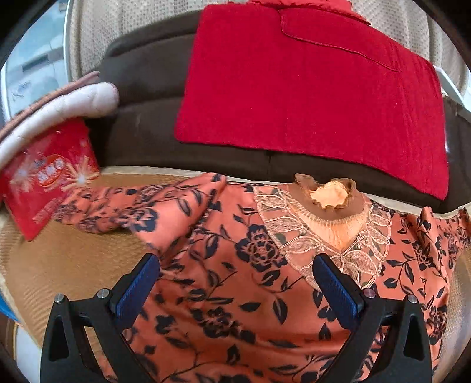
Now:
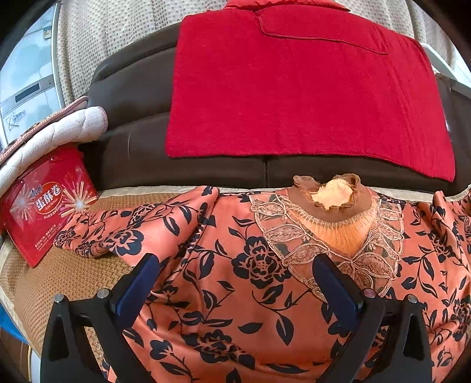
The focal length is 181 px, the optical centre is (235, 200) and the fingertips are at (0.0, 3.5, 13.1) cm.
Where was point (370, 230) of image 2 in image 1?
[360, 231]
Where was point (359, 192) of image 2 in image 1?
[354, 196]
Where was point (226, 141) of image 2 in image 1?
[234, 132]
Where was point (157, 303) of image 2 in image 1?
[164, 280]
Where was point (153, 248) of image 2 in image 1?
[167, 227]
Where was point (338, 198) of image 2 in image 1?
[334, 199]
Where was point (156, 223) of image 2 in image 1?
[169, 203]
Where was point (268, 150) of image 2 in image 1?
[274, 146]
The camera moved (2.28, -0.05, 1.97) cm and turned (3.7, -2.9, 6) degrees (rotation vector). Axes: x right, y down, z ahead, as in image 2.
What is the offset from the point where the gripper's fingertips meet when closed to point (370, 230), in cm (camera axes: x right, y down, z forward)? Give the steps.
Match in image 1: (360, 231)
Lens distortion: too large to triangulate
Depth by eye: about 20.0 cm
Right of the camera: about 19.0 cm
Down from the camera: about 4.2 cm
Offset = (right, down, depth) - fingertips = (19.0, 4.2, 20.0) - (0.0, 3.5, 13.1) = (19.0, 0.7, 6.9) cm
Would the fingertips close on that exact spot? no
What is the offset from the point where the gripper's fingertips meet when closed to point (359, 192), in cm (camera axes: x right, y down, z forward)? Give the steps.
Match in image 1: (354, 196)
Lens distortion: too large to triangulate
Depth by eye: about 24.8 cm
Right of the camera: about 20.6 cm
Down from the camera: about -1.3 cm
Offset = (right, down, depth) - fingertips = (20.6, -1.3, 24.8) - (0.0, 3.5, 13.1) = (20.6, -4.8, 11.7) cm
Would the fingertips close on that exact spot? no
